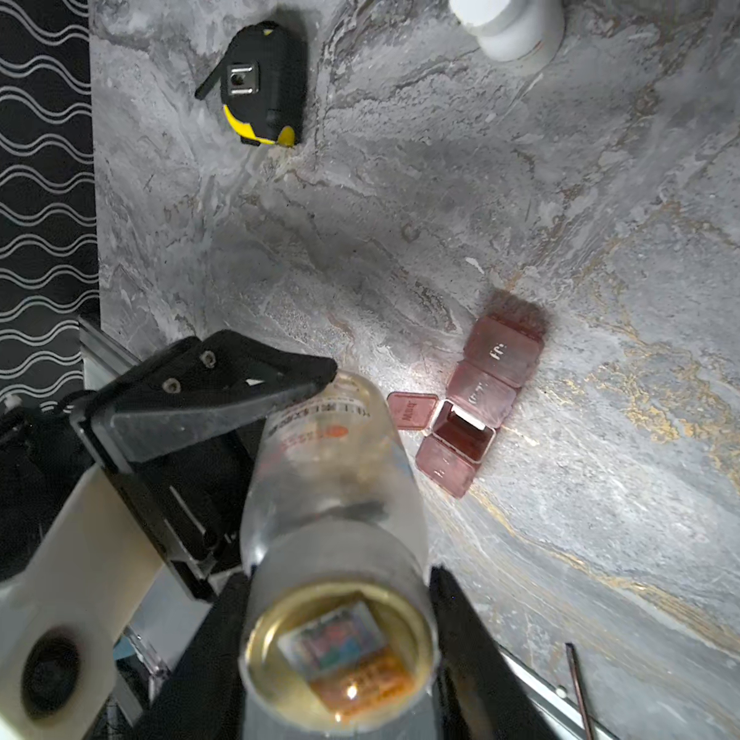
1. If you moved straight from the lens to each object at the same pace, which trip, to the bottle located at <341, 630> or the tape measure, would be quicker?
the bottle
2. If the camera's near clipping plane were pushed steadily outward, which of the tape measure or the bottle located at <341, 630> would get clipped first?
the bottle
